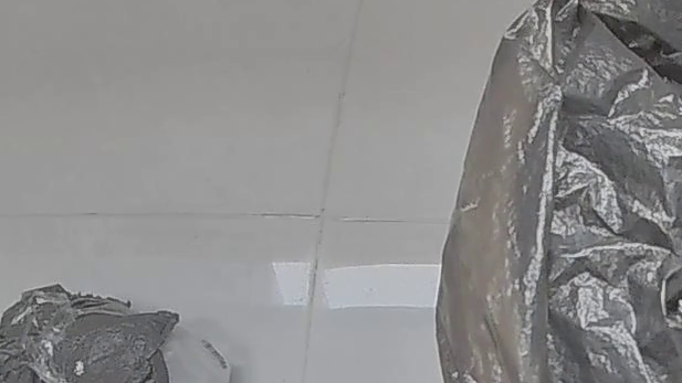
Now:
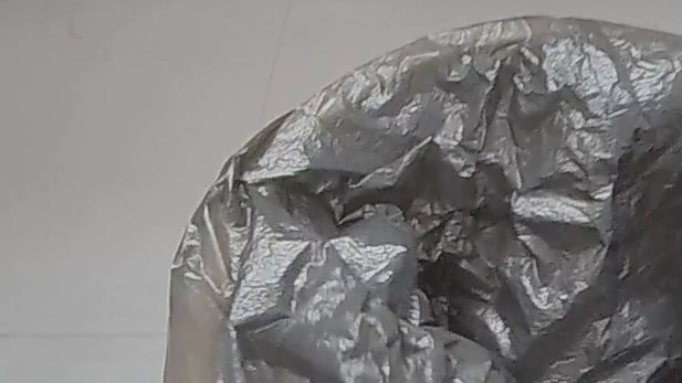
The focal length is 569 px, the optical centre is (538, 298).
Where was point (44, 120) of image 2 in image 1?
[131, 7]
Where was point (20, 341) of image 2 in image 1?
[108, 221]
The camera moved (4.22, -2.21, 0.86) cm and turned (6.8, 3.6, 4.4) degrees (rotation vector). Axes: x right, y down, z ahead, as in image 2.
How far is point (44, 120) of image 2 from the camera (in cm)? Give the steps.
Same point in image 1: (131, 7)
Lens distortion: too large to triangulate
Depth ≈ 42.0 cm
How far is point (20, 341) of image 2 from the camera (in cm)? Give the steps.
Same point in image 1: (108, 221)
Lens distortion: too large to triangulate
Depth ≈ 32.6 cm
